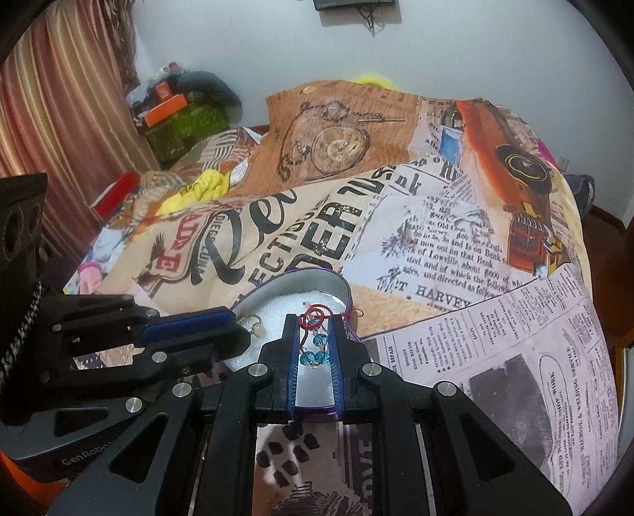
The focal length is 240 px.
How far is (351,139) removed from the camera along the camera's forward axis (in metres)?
0.477

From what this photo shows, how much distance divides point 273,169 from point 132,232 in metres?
0.515

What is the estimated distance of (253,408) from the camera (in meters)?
0.064

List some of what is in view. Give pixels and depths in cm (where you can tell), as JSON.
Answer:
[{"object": "purple tin", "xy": [349, 296], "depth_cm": 15.5}, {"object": "blue-beaded bracelet", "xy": [315, 349]}]

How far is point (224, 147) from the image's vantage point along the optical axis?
926 millimetres

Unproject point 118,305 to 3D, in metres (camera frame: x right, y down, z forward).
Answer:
(-0.113, 0.026, 0.111)

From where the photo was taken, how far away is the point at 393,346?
15.8 centimetres

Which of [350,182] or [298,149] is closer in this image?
[350,182]

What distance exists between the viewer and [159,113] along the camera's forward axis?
3.498 ft

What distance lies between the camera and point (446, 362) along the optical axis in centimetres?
13.7

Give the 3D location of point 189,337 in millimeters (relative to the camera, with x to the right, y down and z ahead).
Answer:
(-56, 35, 102)

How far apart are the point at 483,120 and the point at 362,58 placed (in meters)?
0.881

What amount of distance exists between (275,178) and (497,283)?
47.2 cm

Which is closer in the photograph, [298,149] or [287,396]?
[287,396]

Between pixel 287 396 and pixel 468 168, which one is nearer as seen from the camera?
pixel 287 396

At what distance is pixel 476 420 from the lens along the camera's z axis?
0.156ft

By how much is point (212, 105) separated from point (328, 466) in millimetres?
1839

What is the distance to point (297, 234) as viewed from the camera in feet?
0.787
